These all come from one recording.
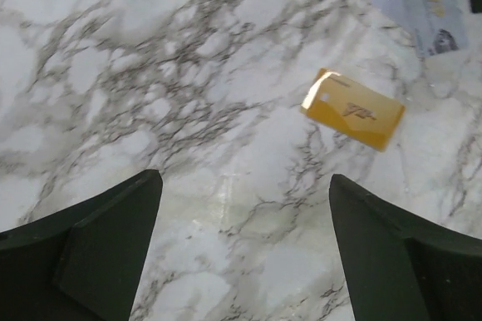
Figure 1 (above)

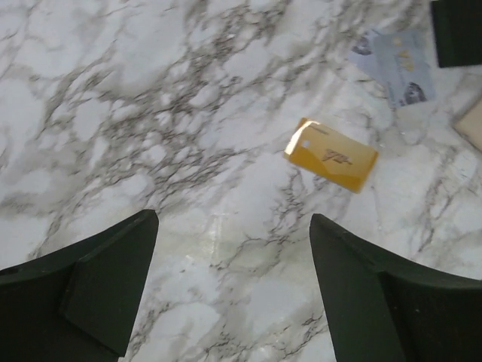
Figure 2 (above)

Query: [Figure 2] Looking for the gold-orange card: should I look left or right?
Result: Right.
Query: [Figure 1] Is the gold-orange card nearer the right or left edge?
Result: Right.
